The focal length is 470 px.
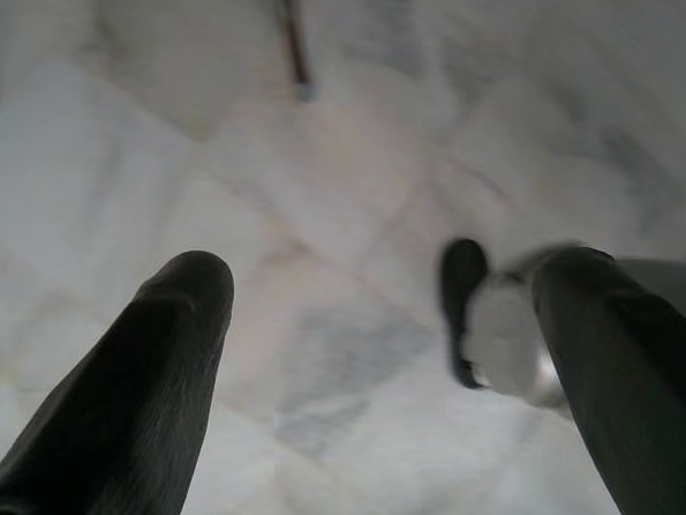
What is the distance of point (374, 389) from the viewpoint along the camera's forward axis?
2.009 ft

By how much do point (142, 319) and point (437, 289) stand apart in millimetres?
554

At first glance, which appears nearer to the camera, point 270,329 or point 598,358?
point 598,358

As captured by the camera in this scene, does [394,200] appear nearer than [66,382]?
No

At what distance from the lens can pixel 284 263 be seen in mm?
614

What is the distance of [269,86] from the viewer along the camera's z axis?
24.22 inches

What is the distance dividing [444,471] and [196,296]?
0.618m

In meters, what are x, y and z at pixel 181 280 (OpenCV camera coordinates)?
(-0.029, 0.004, 0.085)

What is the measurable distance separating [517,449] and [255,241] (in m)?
0.438

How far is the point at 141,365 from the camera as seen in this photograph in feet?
0.209

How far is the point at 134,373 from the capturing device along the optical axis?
0.205ft

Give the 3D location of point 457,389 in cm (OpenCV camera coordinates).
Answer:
(14.9, 17.3, 60.8)

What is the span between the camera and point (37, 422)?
0.060 meters

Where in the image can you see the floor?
(326, 183)

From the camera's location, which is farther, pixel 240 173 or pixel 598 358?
pixel 240 173

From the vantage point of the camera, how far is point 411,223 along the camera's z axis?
0.603m

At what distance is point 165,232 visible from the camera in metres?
0.621

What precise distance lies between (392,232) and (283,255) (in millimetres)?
146
